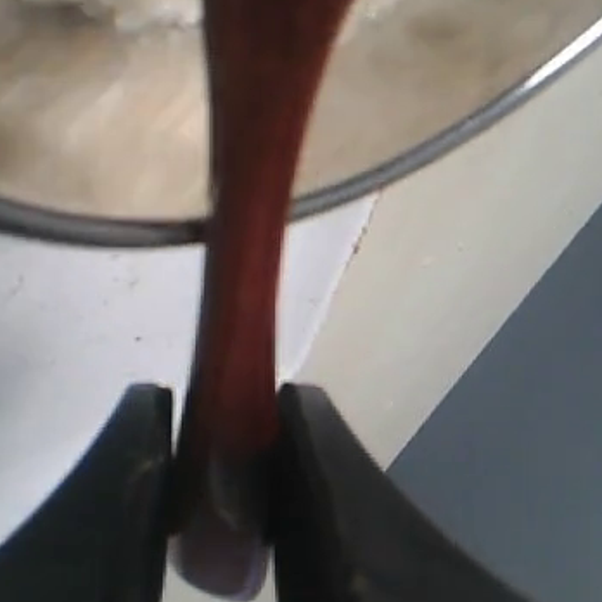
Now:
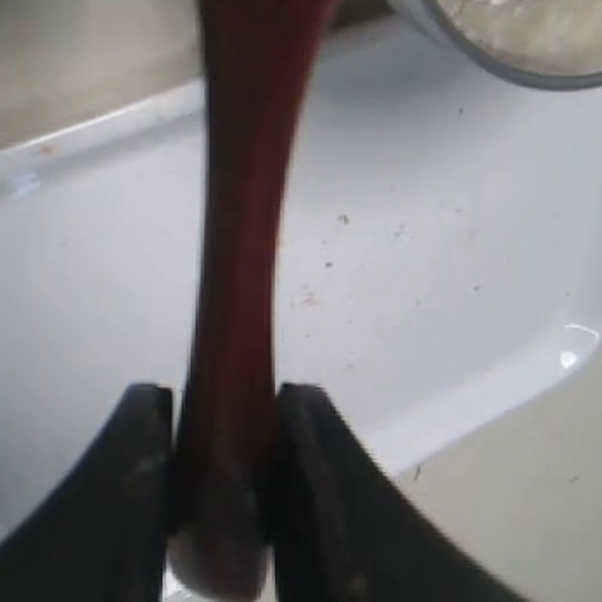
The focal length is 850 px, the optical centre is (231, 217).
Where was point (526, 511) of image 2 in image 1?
hidden
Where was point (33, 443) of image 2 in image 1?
out of view
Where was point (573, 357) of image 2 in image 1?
hidden
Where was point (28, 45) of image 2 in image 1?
out of view
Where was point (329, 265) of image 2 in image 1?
out of view
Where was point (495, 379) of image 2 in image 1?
hidden
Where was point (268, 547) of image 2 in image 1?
on the gripper
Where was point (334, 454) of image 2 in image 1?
on the gripper
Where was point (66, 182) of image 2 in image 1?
out of view
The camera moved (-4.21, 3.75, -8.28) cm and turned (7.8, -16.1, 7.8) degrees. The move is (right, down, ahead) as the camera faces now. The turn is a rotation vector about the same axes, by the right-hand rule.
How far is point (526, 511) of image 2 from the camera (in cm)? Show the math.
In image 1: hidden, so can't triangulate
Estimated depth: about 43.9 cm
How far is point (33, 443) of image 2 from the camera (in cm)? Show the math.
In image 1: out of view, so can't triangulate
Estimated depth: about 23.4 cm
